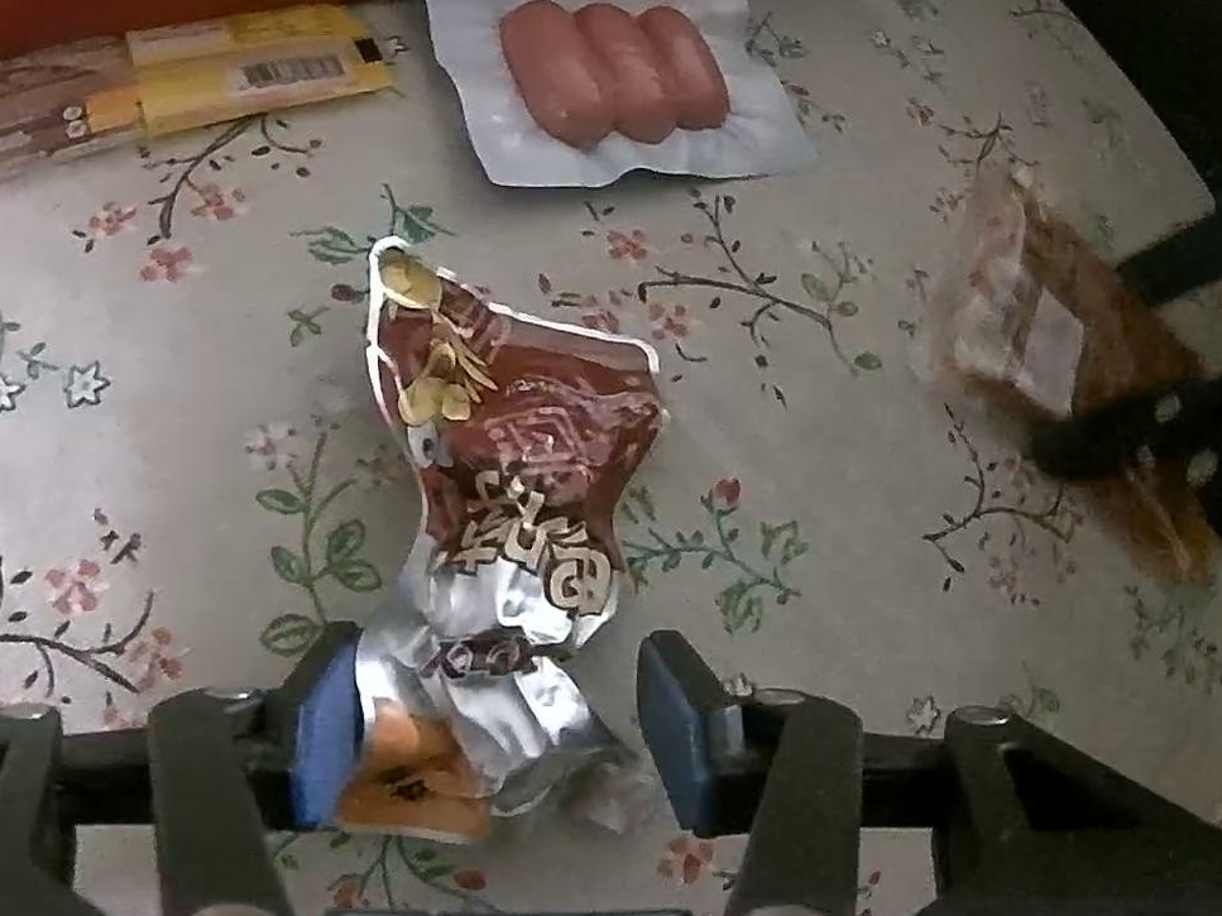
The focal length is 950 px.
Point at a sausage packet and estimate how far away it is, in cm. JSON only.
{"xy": [523, 423], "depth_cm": 16.2}
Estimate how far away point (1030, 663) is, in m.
0.19
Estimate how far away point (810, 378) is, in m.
0.20
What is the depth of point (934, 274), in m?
0.22
